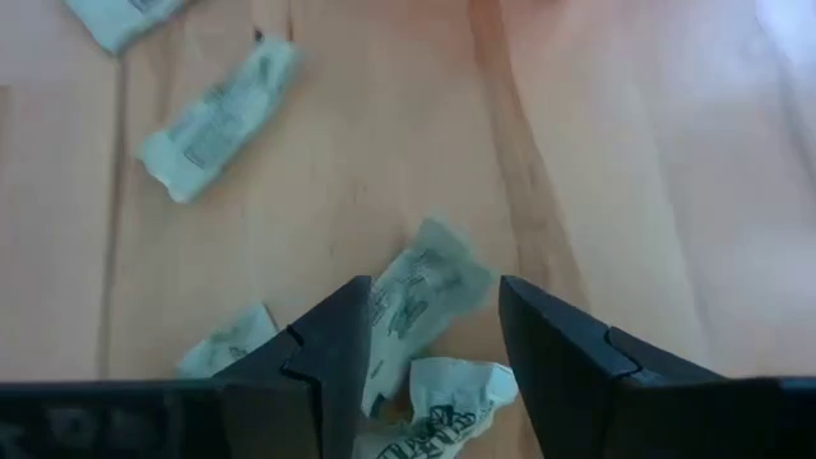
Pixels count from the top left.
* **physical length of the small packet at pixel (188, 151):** 5.6 cm
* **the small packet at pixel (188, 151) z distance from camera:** 12.4 cm
